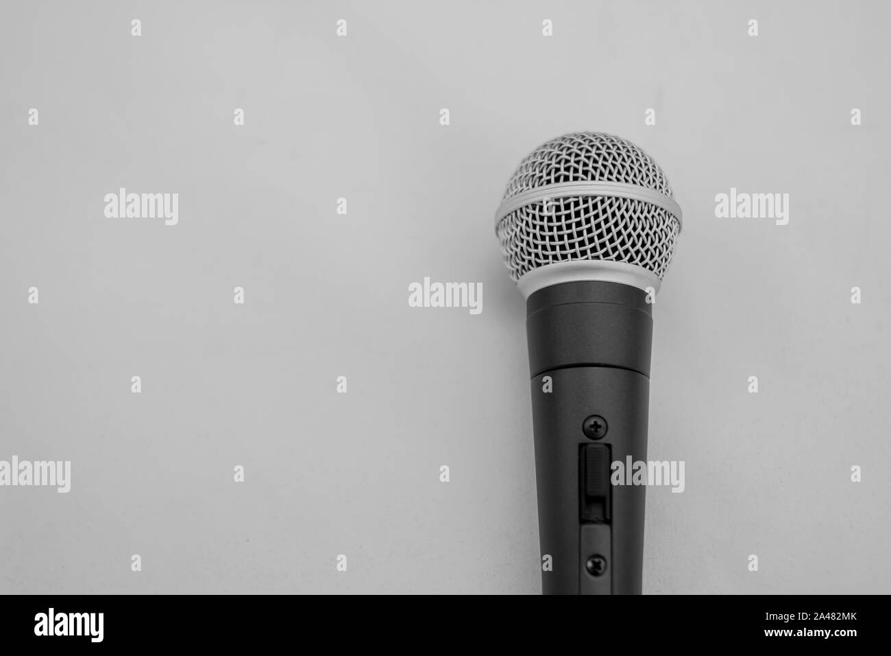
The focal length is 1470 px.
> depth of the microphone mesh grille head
40 cm
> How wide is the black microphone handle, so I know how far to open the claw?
3 cm
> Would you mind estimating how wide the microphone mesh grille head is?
5 cm
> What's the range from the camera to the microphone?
40 cm
